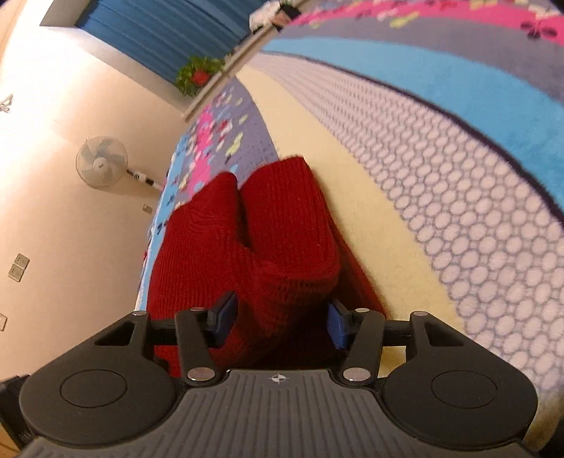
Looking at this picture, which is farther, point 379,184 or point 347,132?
point 347,132

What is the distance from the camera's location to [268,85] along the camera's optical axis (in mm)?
723

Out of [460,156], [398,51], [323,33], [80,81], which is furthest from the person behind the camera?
[80,81]

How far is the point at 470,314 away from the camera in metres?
0.137

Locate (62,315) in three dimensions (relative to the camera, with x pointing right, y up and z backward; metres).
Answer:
(-1.205, -0.444, -1.043)

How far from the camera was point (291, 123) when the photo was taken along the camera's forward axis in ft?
1.529

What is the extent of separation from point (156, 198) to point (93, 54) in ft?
4.929

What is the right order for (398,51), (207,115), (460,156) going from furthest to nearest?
1. (207,115)
2. (398,51)
3. (460,156)

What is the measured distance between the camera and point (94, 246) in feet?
4.869

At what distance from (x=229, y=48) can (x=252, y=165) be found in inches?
92.38

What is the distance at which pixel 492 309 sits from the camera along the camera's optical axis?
126mm

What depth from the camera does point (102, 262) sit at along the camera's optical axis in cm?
146.7

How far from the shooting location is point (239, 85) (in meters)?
1.060

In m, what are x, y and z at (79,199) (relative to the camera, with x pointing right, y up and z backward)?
(-1.524, 0.273, -1.572)

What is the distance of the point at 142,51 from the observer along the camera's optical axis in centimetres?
189.1

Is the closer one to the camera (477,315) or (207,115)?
(477,315)

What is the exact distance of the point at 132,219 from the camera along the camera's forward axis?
6.268 feet

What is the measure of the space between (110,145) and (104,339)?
212.8 cm

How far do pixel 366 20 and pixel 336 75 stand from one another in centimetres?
28.9

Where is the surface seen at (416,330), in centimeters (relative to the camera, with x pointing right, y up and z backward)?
(4.5, -3.1, -7.4)

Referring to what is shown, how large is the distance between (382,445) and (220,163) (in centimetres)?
69.3

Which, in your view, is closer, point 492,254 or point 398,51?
point 492,254

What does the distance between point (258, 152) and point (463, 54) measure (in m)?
0.413
